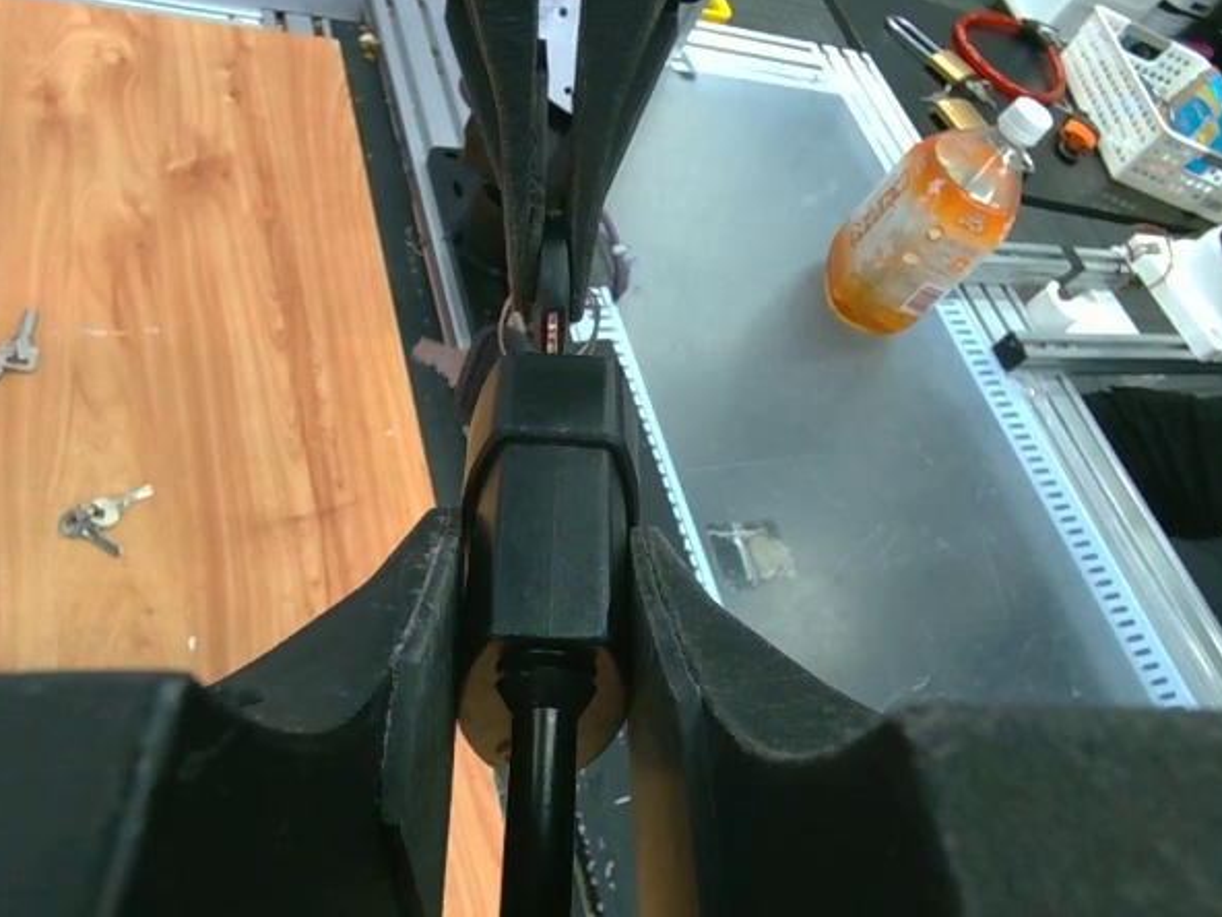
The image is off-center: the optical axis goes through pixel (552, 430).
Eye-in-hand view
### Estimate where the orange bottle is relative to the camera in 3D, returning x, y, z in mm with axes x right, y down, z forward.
(274, -149, 647)

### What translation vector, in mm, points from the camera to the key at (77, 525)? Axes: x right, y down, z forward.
(-236, 47, 441)

